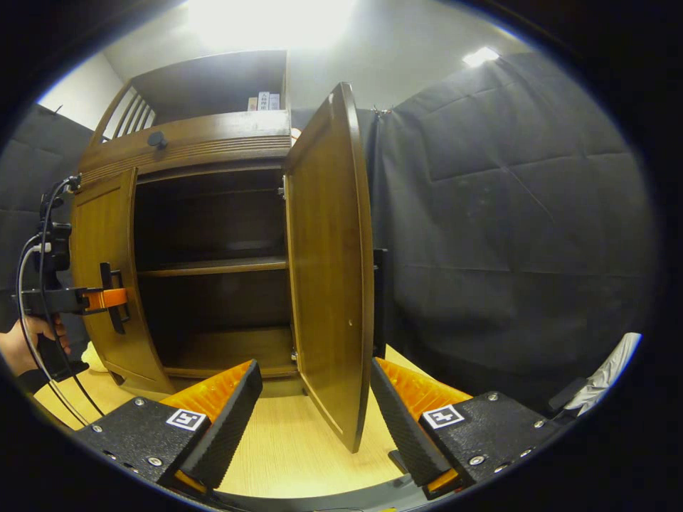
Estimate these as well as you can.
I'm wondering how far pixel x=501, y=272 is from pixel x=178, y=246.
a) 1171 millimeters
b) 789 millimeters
a
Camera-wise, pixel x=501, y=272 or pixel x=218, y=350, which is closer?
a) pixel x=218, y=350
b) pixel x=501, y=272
a
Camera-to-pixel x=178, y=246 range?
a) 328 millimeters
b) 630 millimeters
b
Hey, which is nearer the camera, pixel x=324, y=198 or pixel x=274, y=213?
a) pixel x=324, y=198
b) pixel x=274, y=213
a
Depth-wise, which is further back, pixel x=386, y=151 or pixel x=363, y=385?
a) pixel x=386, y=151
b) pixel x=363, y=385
a
